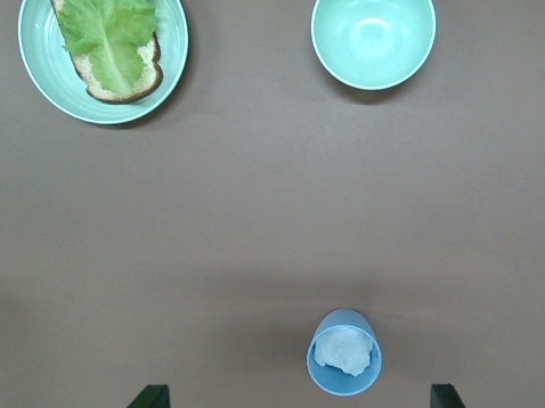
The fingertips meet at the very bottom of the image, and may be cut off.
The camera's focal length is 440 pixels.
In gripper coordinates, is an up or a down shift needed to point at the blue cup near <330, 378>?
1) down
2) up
1
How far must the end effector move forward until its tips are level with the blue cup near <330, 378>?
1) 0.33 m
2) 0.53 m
1
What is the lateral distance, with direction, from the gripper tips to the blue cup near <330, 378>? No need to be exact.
0.01 m to the right
